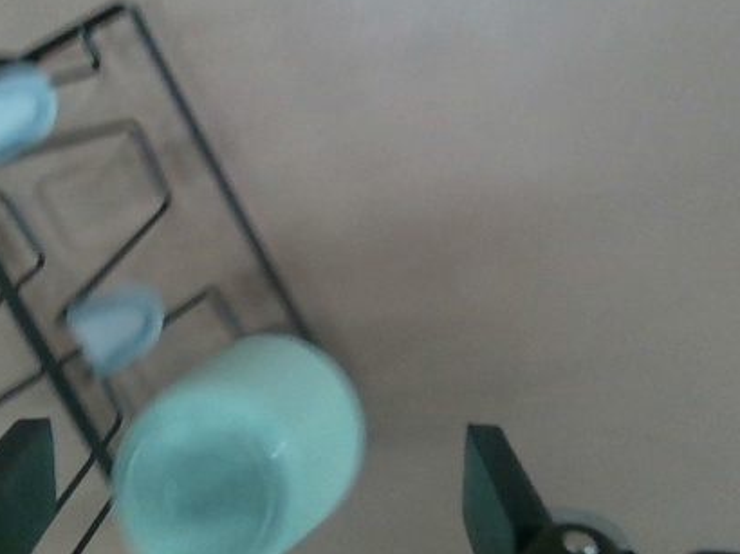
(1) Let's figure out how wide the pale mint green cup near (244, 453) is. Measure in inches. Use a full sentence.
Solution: The pale mint green cup near (244, 453) is approximately 2.4 inches in width.
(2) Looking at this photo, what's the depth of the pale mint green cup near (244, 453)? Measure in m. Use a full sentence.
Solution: From the viewpoint of this photo, the pale mint green cup near (244, 453) is 0.210 meters away.
